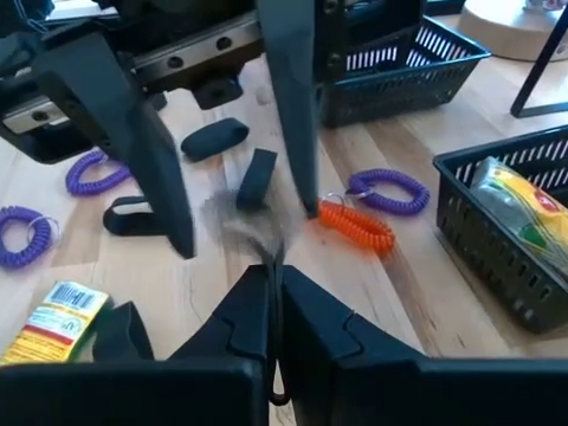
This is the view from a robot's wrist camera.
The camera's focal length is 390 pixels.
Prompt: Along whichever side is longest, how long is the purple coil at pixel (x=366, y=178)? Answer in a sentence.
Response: The overall length of the purple coil at pixel (x=366, y=178) works out to 57 mm.

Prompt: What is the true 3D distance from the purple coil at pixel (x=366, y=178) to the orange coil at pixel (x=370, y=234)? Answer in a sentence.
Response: Going straight from the purple coil at pixel (x=366, y=178) to the orange coil at pixel (x=370, y=234) covers 61 mm.

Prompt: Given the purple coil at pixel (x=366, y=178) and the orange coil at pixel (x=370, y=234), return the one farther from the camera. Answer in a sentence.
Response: As for the purple coil at pixel (x=366, y=178) and the orange coil at pixel (x=370, y=234), the farther away is the purple coil.

